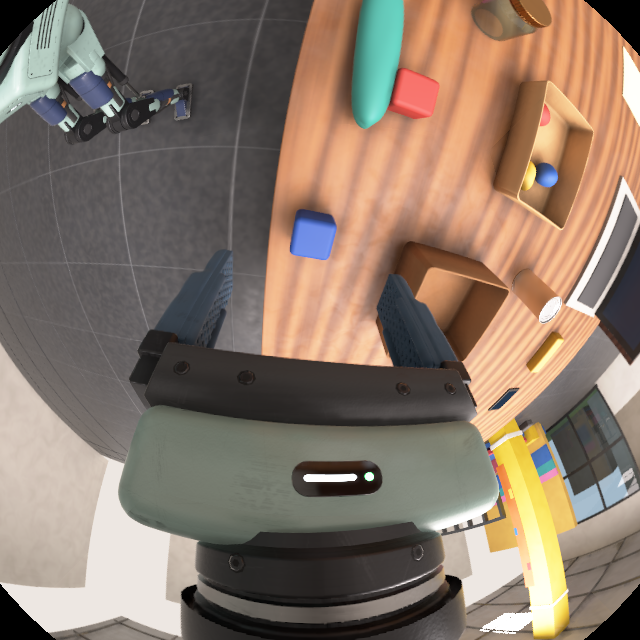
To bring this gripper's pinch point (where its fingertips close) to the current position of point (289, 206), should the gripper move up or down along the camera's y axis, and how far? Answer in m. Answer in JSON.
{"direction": "up", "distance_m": 0.122}

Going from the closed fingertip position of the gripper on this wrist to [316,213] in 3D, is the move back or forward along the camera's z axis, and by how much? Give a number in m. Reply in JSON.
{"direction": "forward", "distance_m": 0.139}

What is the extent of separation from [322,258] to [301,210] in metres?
0.07

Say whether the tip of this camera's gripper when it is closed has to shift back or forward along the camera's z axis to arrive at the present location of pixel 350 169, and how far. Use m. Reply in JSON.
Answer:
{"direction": "forward", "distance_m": 0.118}

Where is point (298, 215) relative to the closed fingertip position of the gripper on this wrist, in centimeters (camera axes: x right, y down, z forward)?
(-1.9, -9.7, 12.0)

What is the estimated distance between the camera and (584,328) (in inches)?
19.67

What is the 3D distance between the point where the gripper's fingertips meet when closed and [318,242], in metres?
0.15

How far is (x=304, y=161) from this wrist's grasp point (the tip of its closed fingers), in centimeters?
20.1

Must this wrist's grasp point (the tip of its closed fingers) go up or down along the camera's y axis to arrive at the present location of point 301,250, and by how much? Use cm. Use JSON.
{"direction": "up", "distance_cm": 5.8}

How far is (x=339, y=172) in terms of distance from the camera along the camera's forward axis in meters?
0.27

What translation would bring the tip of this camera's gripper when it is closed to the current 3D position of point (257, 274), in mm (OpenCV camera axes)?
(-299, -198, 1029)

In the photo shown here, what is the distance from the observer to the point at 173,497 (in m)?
0.03

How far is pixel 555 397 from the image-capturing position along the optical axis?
2680 mm

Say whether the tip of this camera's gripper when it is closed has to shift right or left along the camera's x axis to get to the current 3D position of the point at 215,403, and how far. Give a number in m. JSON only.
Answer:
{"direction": "left", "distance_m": 0.018}

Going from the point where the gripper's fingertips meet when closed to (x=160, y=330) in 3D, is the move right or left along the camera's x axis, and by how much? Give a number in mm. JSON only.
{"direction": "left", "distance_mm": 51}

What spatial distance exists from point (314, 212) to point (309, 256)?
0.06m

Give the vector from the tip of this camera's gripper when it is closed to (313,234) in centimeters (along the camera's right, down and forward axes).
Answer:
(-0.1, -7.4, 12.4)

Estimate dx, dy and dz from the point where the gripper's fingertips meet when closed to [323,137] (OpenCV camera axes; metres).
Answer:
(0.010, -0.193, 0.091)

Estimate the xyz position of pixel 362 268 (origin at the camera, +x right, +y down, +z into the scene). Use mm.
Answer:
(63, -76, 362)

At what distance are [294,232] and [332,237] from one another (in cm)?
4.4
